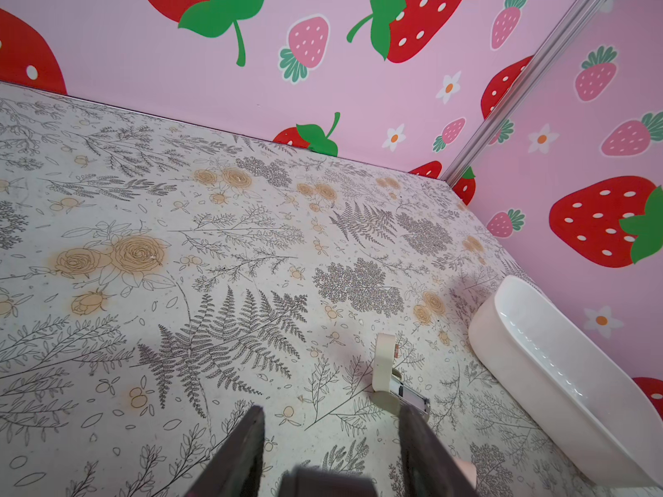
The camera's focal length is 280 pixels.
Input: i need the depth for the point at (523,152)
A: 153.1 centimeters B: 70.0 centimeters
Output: B
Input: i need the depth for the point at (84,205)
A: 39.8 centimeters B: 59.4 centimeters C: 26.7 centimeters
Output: C
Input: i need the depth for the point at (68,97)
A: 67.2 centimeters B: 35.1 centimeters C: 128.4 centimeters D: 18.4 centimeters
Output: B
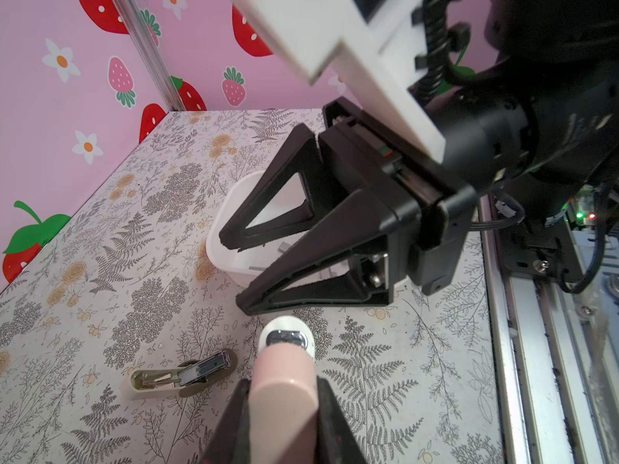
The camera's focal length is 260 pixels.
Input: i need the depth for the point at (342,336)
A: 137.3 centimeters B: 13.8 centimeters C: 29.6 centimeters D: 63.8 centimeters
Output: C
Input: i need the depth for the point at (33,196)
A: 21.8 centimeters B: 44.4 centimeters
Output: B
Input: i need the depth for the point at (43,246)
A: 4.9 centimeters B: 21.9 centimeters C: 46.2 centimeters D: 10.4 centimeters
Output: C
